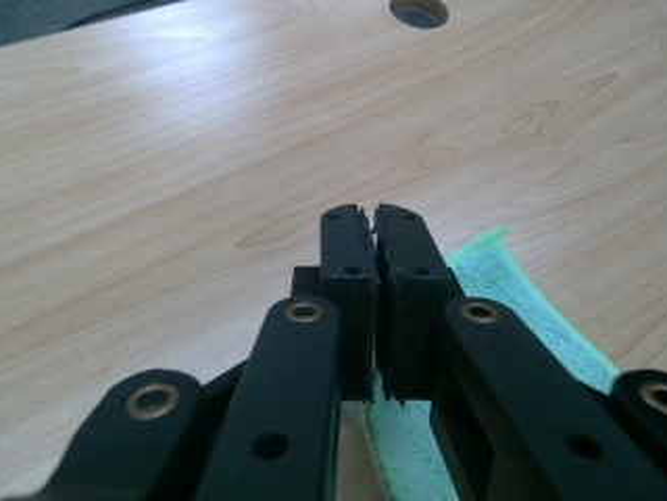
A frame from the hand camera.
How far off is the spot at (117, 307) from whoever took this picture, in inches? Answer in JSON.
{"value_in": 8.6}
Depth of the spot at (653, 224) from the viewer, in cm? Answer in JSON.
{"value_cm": 28.0}
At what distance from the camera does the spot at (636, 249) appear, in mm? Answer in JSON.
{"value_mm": 269}
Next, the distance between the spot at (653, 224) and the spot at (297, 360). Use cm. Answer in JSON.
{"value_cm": 29.9}
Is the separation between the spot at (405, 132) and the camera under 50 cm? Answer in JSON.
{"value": true}
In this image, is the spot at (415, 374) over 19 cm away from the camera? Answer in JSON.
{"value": false}
